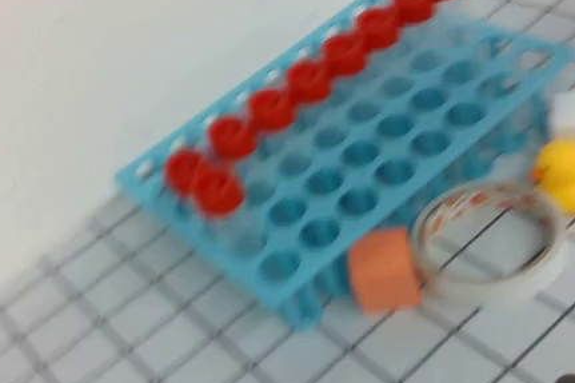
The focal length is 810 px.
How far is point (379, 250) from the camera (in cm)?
47.6
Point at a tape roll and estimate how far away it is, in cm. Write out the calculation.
Location: (519, 198)
Edge pixels: (412, 243), (563, 243)
Span in the image = 563 − 412 = 151 px
Physical span ≈ 8.7 cm
Depth = focal length × physical span ÷ span in the image = 810 × 8.7 ÷ 151 = 46.7 cm
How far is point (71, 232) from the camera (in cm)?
63.2
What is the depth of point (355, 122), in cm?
55.7
